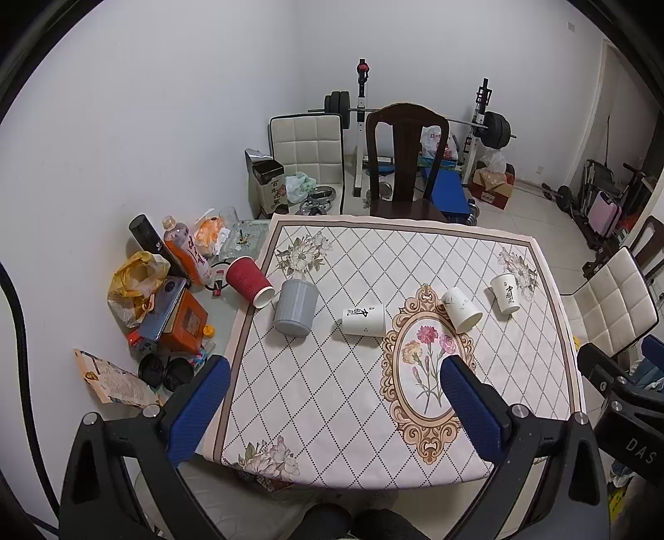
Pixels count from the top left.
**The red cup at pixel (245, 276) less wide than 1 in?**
no

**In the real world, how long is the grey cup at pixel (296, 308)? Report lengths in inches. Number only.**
4.7

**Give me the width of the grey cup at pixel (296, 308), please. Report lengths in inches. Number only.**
3.1

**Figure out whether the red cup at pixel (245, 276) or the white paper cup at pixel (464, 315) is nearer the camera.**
white paper cup

